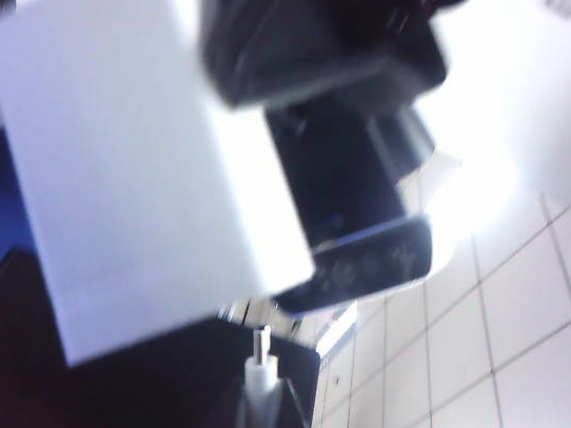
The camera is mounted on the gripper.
Point (485, 390) appears at a camera distance of 2.4 metres.
Point (544, 245) appears at a camera distance of 2.4 metres.
Point (42, 19) appears at a camera distance of 0.1 metres.
Point (424, 392) appears at a camera distance of 2.8 metres.
Point (445, 364) appears at a camera distance of 2.7 metres.
Point (408, 303) appears at a camera distance of 3.4 metres.
The estimated distance from point (42, 19) to point (445, 364) is 3.0 metres.
The Euclidean distance from point (408, 303) to point (57, 135) measures 3.5 metres.
